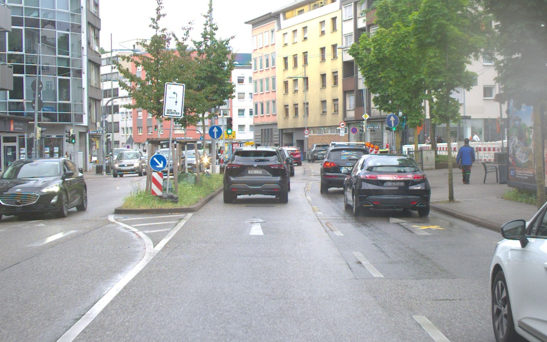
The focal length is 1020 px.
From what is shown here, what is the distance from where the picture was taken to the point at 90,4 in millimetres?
75803

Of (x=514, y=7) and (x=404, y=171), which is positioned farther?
(x=404, y=171)

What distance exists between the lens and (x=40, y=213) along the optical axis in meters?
24.0

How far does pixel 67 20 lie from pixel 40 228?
49.5 m

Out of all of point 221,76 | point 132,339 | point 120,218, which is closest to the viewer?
point 132,339

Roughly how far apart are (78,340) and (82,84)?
5594cm

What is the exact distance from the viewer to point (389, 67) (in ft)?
150

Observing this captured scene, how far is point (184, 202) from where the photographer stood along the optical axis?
80.3 ft

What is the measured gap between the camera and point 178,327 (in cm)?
868

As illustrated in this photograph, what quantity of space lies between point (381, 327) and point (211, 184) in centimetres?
2389

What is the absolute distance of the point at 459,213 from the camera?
23721mm

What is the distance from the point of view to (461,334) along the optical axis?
8.47 m

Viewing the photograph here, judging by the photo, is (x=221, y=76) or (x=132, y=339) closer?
(x=132, y=339)

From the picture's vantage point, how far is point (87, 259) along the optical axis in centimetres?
1396

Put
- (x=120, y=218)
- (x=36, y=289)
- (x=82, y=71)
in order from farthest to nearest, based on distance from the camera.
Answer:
(x=82, y=71), (x=120, y=218), (x=36, y=289)

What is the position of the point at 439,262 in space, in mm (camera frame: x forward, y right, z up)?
(13872, 2262, -1234)

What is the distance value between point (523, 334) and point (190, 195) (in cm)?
1882

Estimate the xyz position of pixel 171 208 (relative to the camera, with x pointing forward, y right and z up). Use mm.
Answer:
(24401, -2449, -903)

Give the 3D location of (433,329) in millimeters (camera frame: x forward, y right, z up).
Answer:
(8624, 1357, -1331)

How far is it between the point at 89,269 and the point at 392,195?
10963mm

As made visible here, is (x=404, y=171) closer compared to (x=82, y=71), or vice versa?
(x=404, y=171)

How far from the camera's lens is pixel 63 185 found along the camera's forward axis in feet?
79.4

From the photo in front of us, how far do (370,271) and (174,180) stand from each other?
15.0 m
